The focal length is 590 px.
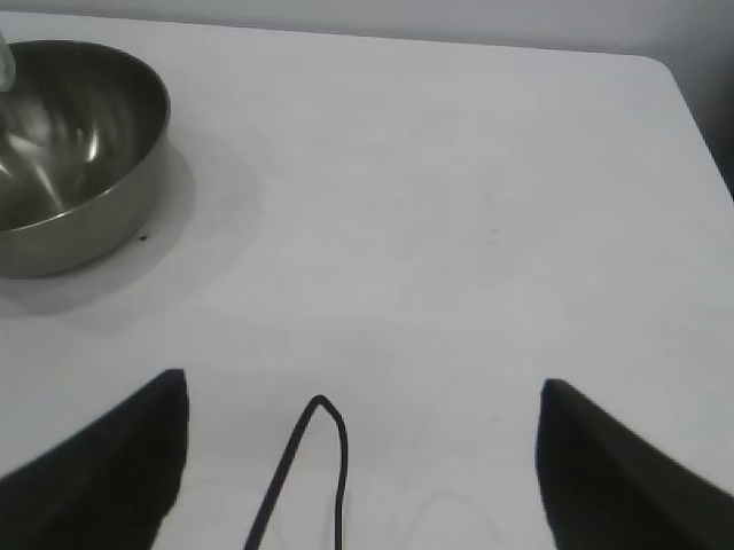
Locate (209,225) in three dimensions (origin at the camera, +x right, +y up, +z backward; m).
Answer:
(-0.125, 0.029, -0.458)

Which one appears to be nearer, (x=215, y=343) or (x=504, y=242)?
(x=215, y=343)

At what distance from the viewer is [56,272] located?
1.388ft

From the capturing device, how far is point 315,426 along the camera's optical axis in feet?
1.154

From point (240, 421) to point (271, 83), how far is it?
36.8 centimetres

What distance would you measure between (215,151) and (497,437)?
13.24 inches

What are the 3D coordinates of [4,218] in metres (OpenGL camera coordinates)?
(-0.275, 0.033, -0.445)

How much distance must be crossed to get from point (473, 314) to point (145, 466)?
330 mm

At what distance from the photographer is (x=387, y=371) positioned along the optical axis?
378 millimetres

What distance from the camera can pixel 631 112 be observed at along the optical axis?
581 millimetres

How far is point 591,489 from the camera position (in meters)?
0.098

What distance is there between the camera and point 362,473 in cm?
33.4

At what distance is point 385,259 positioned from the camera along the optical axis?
0.442 meters

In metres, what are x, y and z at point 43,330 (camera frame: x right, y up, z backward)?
(-0.215, -0.045, -0.389)

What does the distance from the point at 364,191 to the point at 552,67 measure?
0.943ft

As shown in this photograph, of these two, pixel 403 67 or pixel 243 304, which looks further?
pixel 403 67

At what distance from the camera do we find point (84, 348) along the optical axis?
1.250 ft

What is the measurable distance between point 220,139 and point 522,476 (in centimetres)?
37.4

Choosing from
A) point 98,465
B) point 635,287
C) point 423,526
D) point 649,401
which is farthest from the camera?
point 635,287

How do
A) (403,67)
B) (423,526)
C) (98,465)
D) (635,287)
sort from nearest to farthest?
(98,465), (423,526), (635,287), (403,67)

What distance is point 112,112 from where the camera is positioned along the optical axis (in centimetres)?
48.0

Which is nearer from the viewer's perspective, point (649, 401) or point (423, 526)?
point (423, 526)

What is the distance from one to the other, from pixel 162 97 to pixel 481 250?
0.858ft
